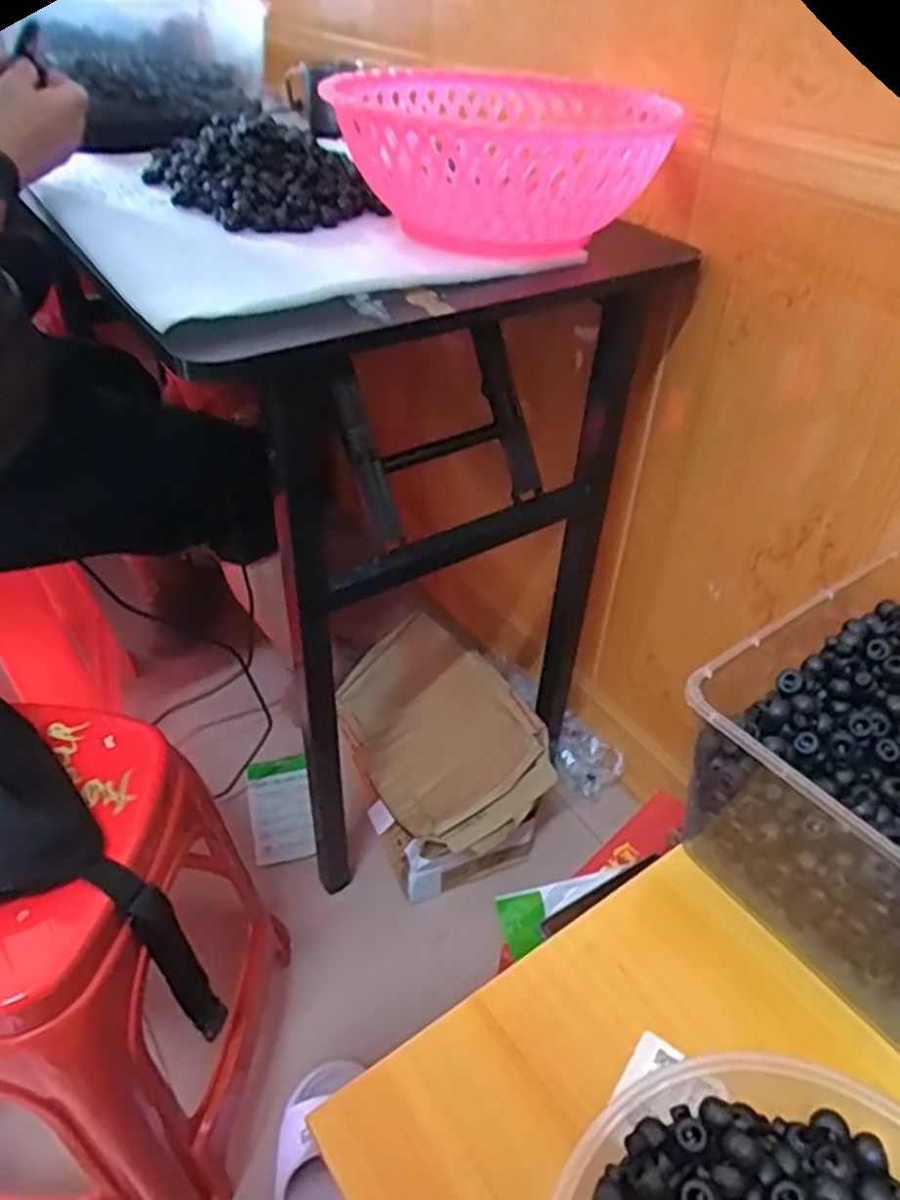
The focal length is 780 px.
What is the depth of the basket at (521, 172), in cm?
71.4
